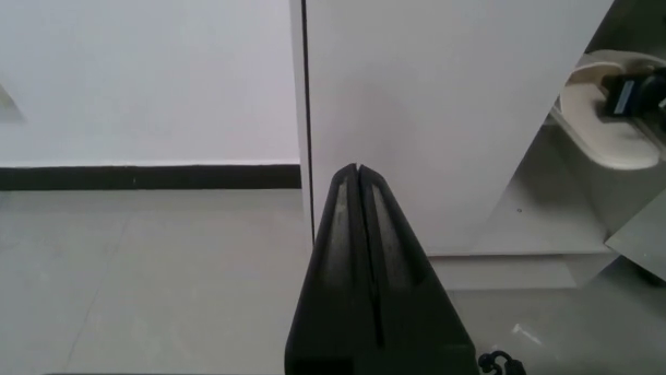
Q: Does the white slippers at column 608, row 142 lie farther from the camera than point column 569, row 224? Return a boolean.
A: false
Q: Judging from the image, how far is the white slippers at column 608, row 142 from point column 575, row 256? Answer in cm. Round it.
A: My estimate is 32 centimeters.
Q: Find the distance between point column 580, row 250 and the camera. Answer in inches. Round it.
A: Approximately 18 inches.
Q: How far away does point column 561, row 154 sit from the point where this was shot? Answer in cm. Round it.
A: Maybe 55 centimeters.
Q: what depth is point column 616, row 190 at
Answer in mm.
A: 464 millimeters or so.
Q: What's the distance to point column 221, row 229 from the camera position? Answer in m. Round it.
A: Close to 0.59 meters.
